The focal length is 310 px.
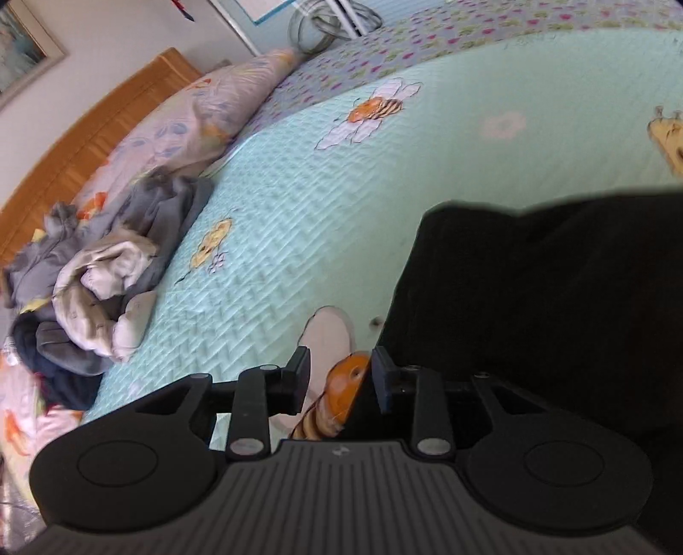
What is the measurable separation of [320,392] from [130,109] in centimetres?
151.8

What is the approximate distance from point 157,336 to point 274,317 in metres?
0.241

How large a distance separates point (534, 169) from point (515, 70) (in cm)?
23.0

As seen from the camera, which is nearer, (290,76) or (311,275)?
(311,275)

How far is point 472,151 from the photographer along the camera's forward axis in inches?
10.74

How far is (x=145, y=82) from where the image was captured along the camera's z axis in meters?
1.103

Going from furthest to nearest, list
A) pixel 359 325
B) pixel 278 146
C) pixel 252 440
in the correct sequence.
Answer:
pixel 278 146 > pixel 359 325 > pixel 252 440

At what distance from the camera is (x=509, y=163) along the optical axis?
23.8 cm

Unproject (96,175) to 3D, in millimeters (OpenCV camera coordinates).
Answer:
(-759, -319, 731)

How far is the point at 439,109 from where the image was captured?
0.351m

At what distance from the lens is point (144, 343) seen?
419mm

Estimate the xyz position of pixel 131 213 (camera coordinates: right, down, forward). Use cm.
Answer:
(-46.3, -14.4, 57.9)

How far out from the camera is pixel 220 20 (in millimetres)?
1629

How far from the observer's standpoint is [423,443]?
61 millimetres

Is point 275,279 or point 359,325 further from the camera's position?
point 275,279

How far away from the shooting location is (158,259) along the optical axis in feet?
1.700

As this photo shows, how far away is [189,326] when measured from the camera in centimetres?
36.5

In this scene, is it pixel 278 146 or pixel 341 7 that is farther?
pixel 341 7

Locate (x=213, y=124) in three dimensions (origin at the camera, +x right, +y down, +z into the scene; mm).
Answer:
(-388, -460, 821)

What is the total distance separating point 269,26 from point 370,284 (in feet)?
7.770

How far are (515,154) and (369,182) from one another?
0.507 feet

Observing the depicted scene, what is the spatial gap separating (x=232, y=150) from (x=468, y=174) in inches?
26.10

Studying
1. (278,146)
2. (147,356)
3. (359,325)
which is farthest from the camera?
(278,146)
